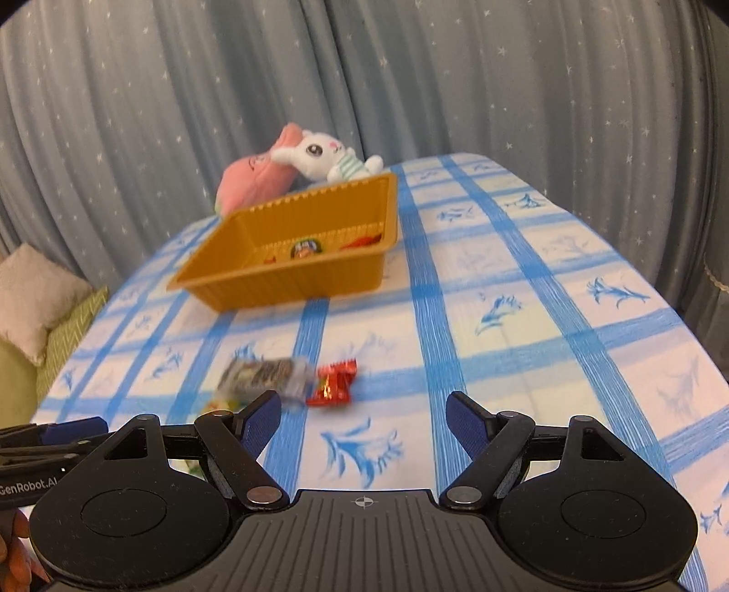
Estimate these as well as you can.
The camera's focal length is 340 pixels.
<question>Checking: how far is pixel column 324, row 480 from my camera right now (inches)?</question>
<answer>7.7 inches</answer>
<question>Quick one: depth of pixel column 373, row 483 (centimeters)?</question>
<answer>18.7 centimeters</answer>
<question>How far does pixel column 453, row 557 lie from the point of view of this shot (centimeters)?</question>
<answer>4.1 centimeters</answer>
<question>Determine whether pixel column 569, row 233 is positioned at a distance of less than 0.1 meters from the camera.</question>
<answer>no</answer>
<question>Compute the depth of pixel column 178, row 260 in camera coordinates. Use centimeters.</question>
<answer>60.1 centimeters</answer>
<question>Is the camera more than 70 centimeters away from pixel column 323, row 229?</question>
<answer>no</answer>
